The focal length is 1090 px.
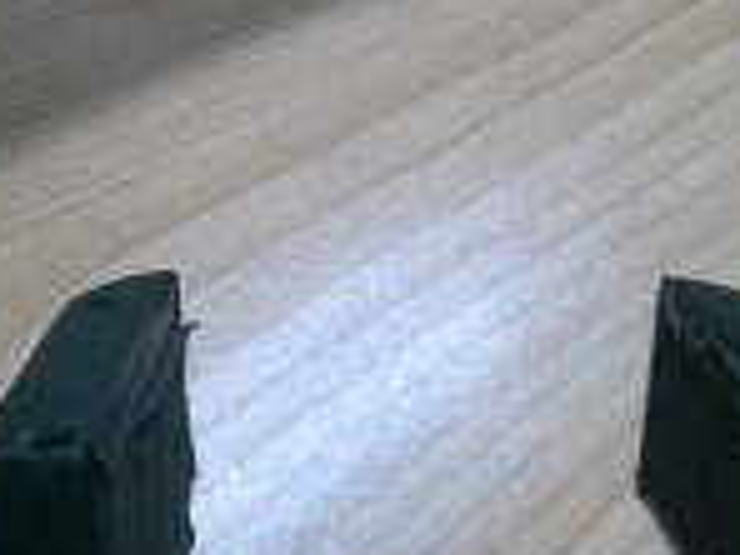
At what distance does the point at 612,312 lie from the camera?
18.3 centimetres

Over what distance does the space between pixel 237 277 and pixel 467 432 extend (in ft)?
0.140

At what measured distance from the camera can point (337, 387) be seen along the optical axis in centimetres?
16.2

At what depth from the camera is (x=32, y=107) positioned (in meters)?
0.179

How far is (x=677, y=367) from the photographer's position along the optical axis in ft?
0.340

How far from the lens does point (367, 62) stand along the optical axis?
7.98 inches

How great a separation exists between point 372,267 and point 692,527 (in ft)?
0.281

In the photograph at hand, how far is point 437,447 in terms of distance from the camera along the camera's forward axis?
0.160 meters

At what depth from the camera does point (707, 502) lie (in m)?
0.096

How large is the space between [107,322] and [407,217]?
92mm

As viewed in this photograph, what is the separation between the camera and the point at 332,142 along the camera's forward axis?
0.190 m

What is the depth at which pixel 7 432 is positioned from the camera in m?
0.079

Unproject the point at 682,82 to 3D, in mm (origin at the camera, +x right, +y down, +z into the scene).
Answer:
(62, -38, 221)

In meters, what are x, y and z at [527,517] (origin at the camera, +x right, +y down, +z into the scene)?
(0.023, 0.035, 0.157)

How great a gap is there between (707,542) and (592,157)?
0.116 metres

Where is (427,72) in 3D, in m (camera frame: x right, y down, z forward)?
(0.010, -0.037, 0.205)

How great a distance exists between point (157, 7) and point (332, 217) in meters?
0.053

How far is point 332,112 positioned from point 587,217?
48 mm
